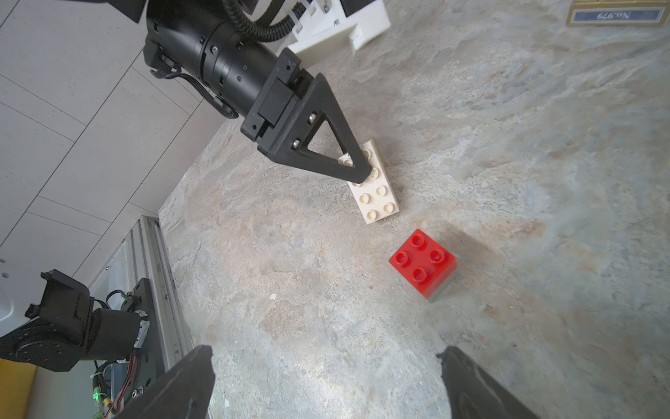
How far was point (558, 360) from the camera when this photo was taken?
0.454 feet

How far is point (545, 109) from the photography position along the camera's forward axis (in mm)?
194

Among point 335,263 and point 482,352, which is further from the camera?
point 335,263

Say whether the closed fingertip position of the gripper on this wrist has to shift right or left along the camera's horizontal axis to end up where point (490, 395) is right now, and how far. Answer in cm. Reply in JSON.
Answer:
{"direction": "right", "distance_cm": 4.8}

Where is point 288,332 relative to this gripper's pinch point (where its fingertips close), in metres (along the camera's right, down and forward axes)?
(-0.037, 0.055, 0.147)

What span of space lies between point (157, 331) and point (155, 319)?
0.076ft

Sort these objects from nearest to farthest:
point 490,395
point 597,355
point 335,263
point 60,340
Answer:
1. point 490,395
2. point 597,355
3. point 335,263
4. point 60,340

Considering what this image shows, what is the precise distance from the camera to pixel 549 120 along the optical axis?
190 millimetres

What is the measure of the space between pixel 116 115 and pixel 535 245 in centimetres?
70.5

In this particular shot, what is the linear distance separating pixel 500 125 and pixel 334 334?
0.230 m

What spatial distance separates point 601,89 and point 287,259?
0.307 meters

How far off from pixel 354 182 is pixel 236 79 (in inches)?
4.86

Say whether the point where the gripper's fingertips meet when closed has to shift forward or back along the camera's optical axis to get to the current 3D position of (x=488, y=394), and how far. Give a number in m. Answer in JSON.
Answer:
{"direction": "back", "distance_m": 0.027}

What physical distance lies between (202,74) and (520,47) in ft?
0.972

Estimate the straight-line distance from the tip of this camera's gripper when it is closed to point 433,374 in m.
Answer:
0.116

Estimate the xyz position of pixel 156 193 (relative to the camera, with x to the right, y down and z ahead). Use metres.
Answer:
(-0.424, -0.066, 0.594)

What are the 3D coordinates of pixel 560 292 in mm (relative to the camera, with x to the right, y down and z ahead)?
(150, 42, 149)

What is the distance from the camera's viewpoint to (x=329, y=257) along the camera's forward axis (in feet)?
0.826

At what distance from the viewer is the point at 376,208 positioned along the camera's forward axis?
221 millimetres

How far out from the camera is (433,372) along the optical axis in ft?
0.548

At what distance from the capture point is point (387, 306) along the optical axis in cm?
20.1

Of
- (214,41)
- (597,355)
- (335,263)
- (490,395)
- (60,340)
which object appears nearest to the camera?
(490,395)

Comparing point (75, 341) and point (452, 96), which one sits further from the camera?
point (75, 341)

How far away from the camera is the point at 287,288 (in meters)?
0.265

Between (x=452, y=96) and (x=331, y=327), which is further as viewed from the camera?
(x=452, y=96)

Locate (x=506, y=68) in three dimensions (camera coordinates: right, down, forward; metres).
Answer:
(0.175, -0.138, 0.227)

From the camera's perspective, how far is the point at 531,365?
143 mm
